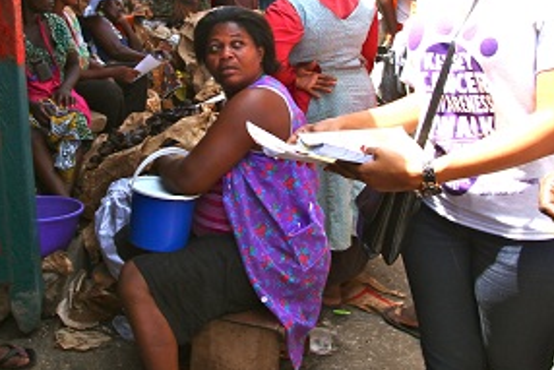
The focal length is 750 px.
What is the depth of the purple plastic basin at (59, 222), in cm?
376.8
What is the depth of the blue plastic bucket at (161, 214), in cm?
278.5
